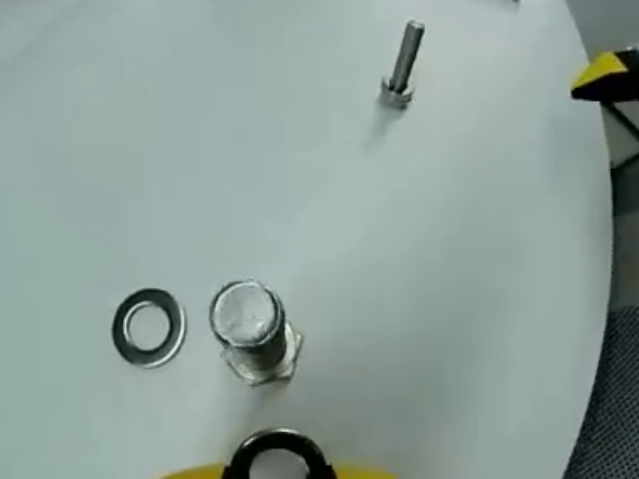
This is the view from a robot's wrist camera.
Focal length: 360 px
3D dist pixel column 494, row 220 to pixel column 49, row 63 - 38.0 centimetres
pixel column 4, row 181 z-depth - 17.6 centimetres
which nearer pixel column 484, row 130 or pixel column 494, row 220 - pixel column 494, row 220
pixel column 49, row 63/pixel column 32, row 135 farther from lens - pixel column 49, row 63
